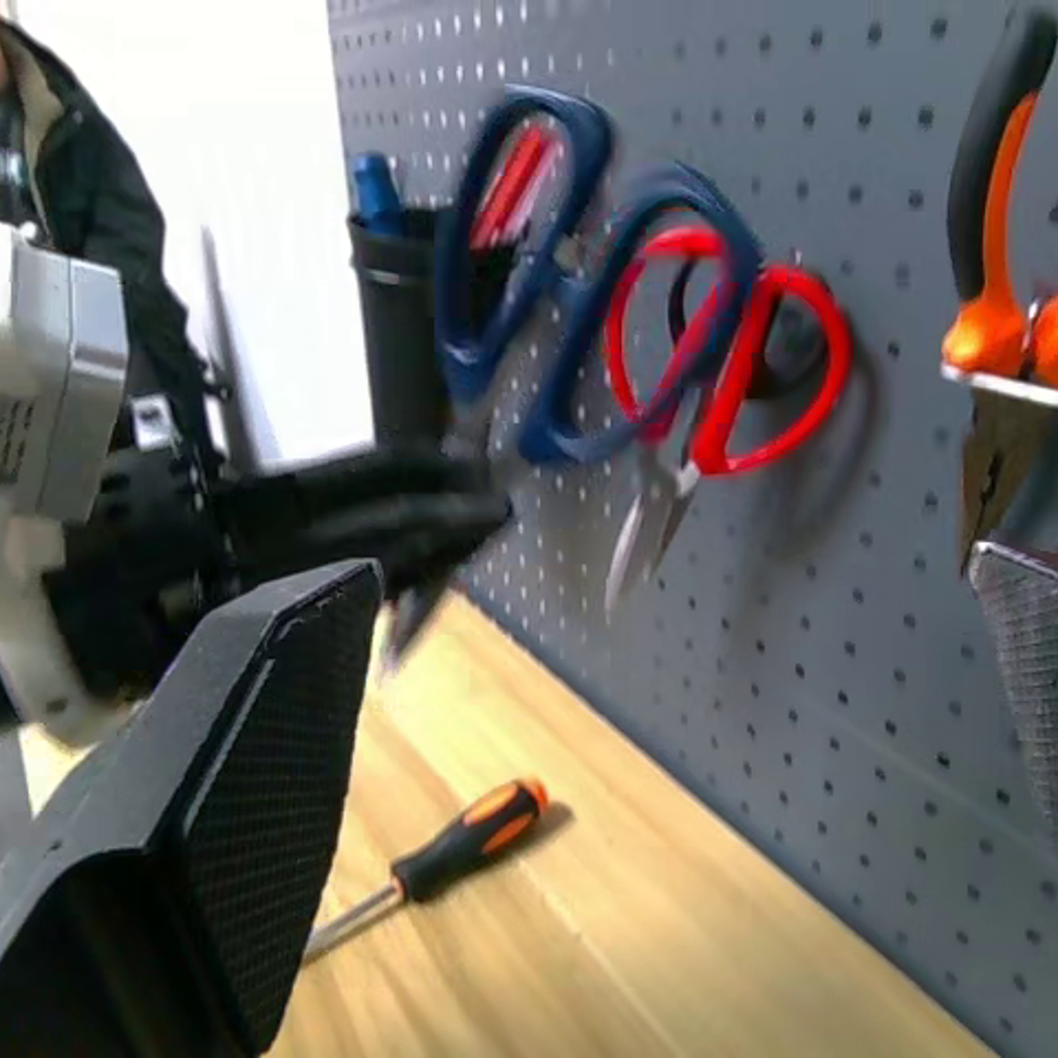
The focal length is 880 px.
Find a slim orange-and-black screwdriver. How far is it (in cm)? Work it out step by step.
Position in the image: (448, 849)
Opposite edges: (319, 956), (543, 789)
Size in pixels = sqrt((543 - 319)^2 + (956 - 789)^2) = 279 px
Actual size: about 12.8 cm
Depth = focal length * actual size / size in pixels = 880 * 12.8 / 279 = 40.4 cm
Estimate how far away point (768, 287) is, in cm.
30.8
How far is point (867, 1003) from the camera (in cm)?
35.2
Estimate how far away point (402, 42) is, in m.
0.542
